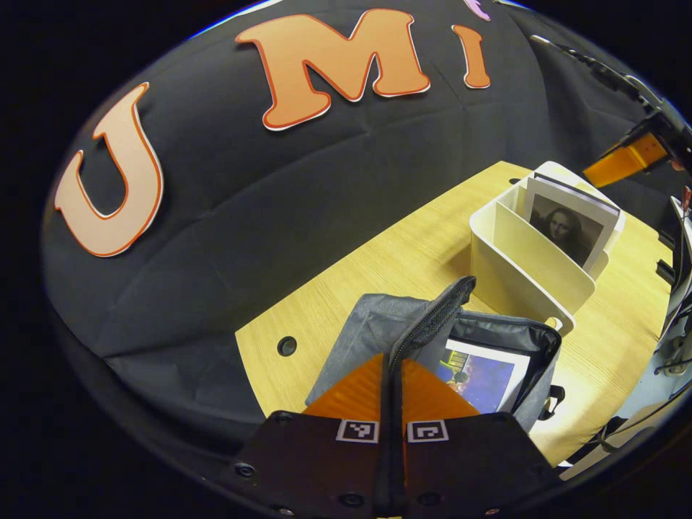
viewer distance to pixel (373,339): 40 cm
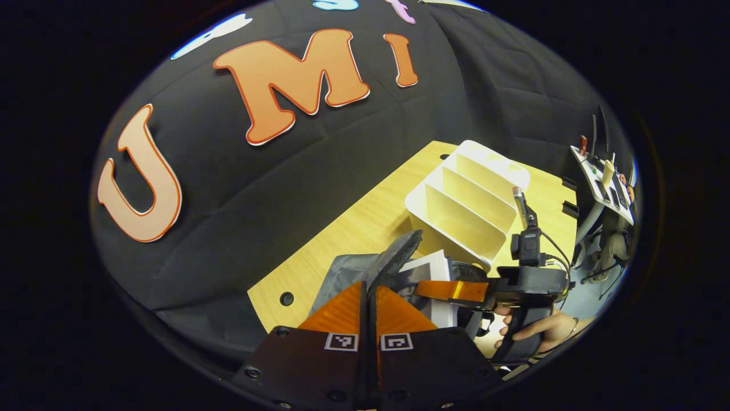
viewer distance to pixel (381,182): 73 cm
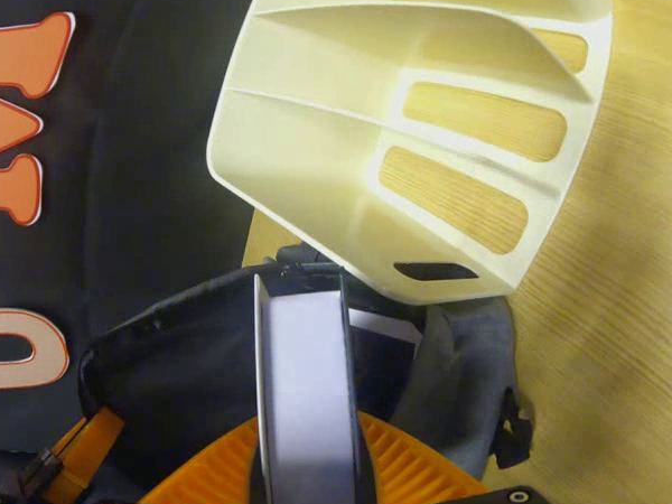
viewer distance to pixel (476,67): 26 cm
